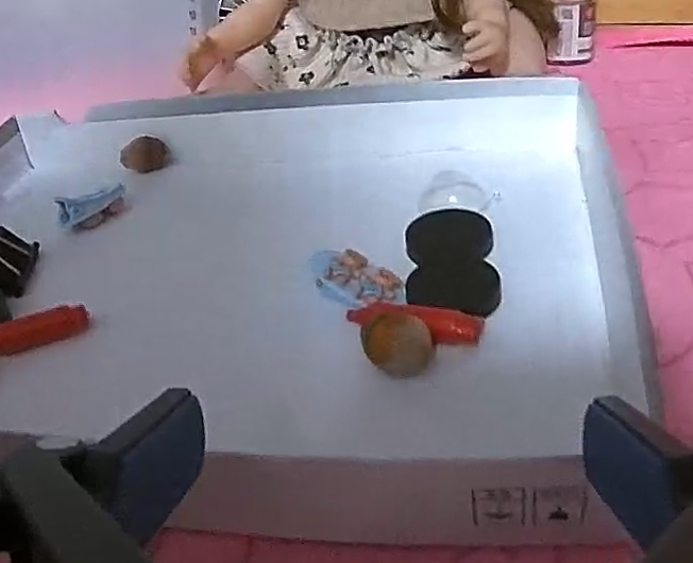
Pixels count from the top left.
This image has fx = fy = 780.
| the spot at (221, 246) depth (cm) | 31.9 |
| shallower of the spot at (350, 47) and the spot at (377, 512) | spot at (377, 512) |
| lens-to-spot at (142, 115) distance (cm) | 38.9 |
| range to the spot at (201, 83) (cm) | 42.3 |
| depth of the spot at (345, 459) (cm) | 17.6 |
